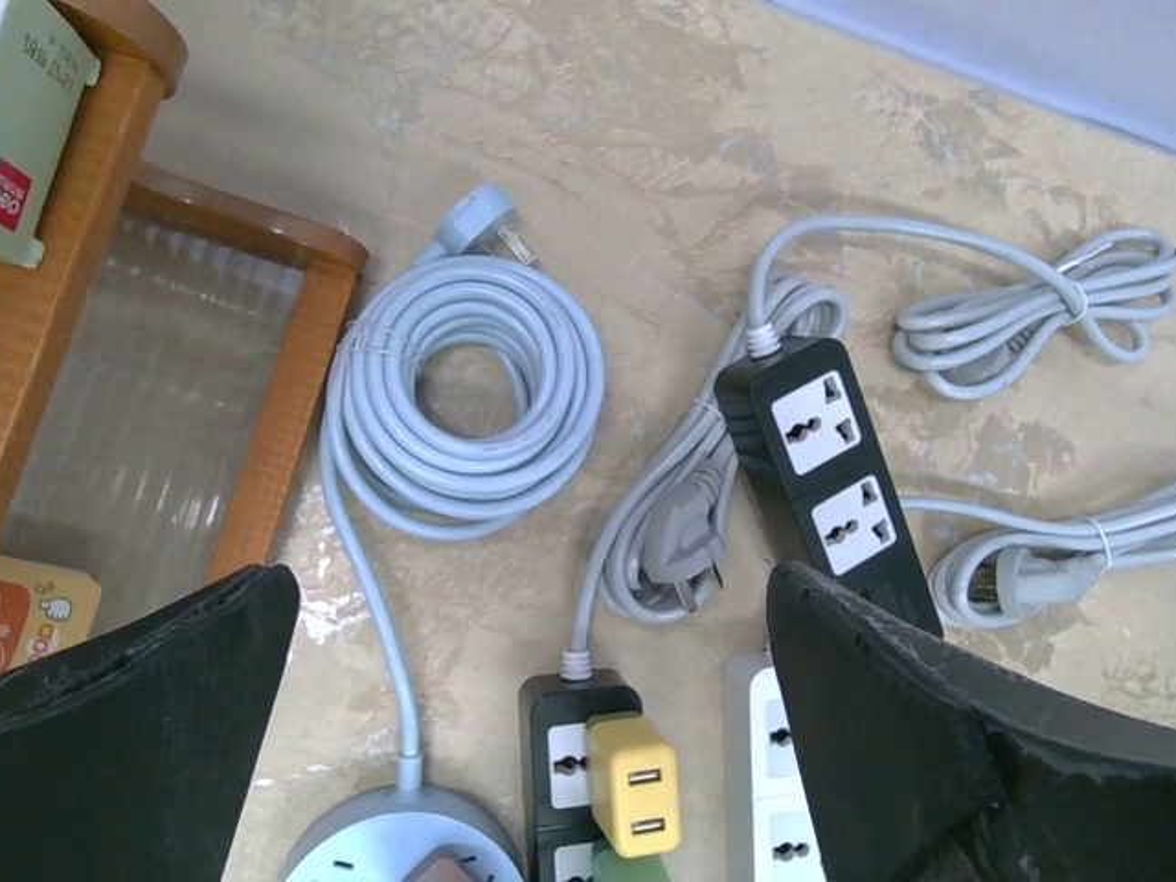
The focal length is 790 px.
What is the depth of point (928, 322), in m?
0.377
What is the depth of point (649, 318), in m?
0.377
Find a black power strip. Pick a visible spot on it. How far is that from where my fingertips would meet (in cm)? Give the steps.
Where the fingertips would meet: at (527, 582), depth ~ 14.8 cm
Black power strip: at (792, 403), depth ~ 32.2 cm
Ahead = object depth - fingertip depth = 32.2 - 14.8 = 17.4 cm
Right of the fingertips ~ 9.9 cm
Down from the fingertips ~ -4.3 cm
Straight-line distance = sqrt(ahead**2 + right**2 + down**2) = sqrt(17.4**2 + 9.9**2 + (-4.3)**2) = 20.5 cm
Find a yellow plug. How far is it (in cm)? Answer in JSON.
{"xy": [634, 785], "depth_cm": 28.5}
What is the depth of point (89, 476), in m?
0.322
